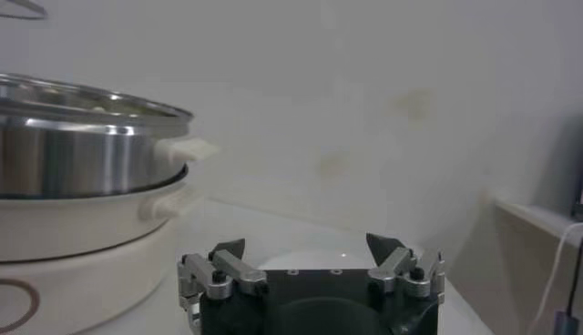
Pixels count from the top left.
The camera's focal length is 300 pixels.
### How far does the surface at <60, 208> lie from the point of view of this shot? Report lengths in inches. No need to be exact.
10

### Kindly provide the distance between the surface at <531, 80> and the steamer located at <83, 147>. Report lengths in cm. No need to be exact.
79

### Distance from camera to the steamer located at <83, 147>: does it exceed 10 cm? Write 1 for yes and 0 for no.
1

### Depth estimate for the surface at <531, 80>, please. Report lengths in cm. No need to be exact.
63

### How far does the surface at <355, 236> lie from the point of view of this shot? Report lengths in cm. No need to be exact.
69

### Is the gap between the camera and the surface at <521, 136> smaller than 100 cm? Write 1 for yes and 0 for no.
1

